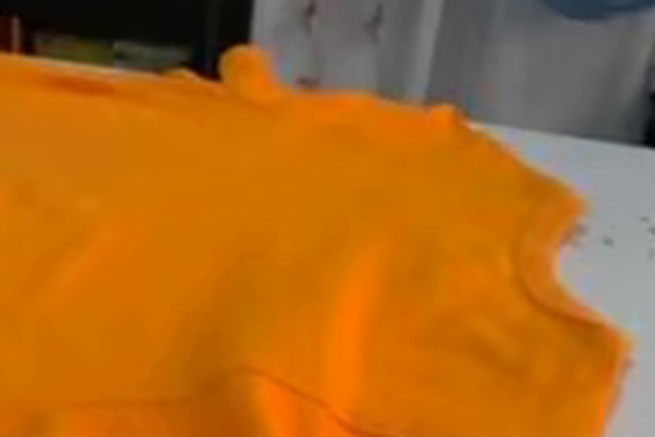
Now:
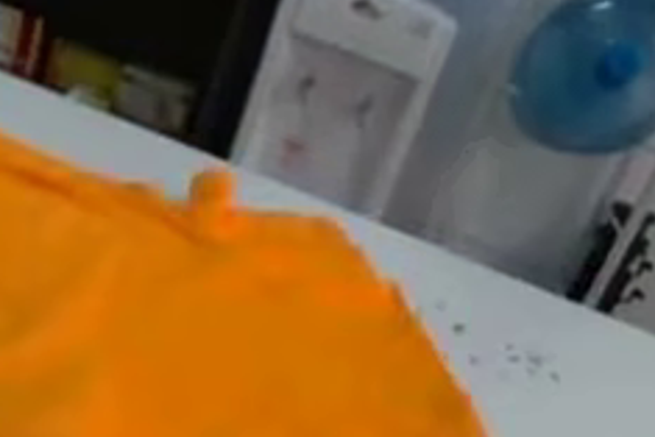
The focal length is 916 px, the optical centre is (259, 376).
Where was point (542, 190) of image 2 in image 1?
[582, 69]
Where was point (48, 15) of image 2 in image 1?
[23, 12]
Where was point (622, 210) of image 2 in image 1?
out of view
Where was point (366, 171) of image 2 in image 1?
[392, 87]
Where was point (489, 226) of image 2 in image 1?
[532, 122]
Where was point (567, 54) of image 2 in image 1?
out of view
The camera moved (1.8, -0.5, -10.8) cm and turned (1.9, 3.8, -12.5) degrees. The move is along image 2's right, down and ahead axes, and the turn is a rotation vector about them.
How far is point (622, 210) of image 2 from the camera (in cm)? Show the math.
Match in image 1: out of view, so can't triangulate
Depth ≈ 187.6 cm
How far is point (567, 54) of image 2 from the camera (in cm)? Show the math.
Match in image 1: out of view, so can't triangulate
Depth ≈ 150.8 cm
